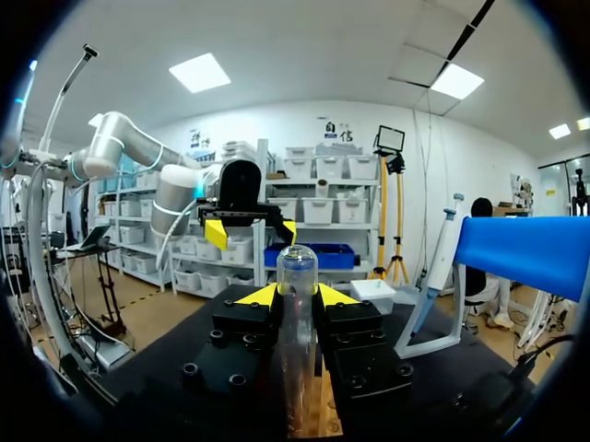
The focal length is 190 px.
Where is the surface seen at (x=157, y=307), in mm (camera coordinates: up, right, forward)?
(-1005, -1543, 1524)

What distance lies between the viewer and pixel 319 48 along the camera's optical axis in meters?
1.38

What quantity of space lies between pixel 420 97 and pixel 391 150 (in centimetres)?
132.1

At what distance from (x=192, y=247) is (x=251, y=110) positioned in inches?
79.06

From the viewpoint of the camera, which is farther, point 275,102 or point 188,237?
point 275,102

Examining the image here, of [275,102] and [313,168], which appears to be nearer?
[313,168]

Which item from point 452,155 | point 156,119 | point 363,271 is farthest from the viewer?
point 156,119

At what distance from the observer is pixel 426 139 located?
2188 mm

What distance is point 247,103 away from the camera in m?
2.44

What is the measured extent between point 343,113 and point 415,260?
2.16 metres

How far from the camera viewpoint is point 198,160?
2.49 metres

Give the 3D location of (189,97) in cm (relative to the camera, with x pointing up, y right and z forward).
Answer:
(166.7, -154.5, 205.6)

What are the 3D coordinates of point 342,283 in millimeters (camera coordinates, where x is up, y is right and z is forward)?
(-747, 478, 2005)

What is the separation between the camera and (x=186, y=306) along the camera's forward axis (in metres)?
1.72

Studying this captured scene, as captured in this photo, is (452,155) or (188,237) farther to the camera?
(452,155)

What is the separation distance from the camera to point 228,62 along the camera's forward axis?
1518 mm

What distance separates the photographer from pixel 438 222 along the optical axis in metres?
2.15

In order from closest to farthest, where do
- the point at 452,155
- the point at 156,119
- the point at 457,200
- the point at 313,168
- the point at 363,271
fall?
1. the point at 457,200
2. the point at 363,271
3. the point at 313,168
4. the point at 452,155
5. the point at 156,119

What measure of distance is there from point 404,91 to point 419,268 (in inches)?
92.11

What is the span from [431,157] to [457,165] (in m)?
0.53

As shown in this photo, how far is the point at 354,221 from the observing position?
1.76m

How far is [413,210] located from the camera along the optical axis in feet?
7.20

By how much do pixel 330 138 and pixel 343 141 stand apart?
169 mm
